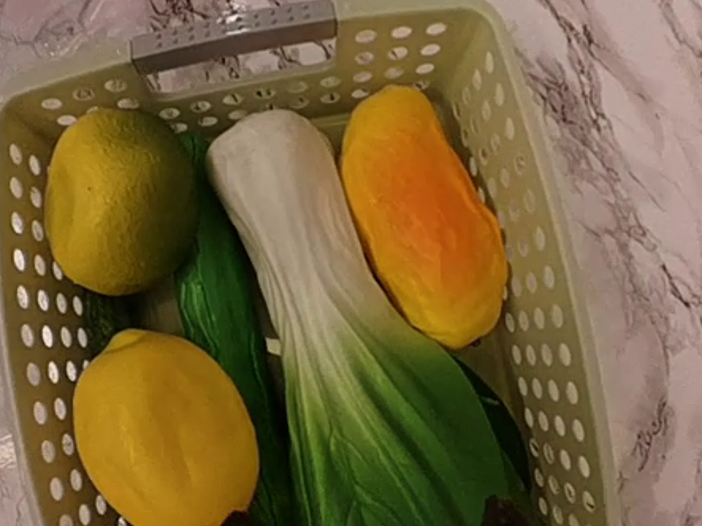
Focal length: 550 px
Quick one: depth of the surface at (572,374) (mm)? 187 mm.
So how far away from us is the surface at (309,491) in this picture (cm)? 19.8 cm.
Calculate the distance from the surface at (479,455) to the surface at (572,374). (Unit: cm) 4.7 cm.
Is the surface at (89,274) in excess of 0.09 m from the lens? Yes.
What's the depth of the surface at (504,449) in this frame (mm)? 212 mm.
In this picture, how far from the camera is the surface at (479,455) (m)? 0.195 m.
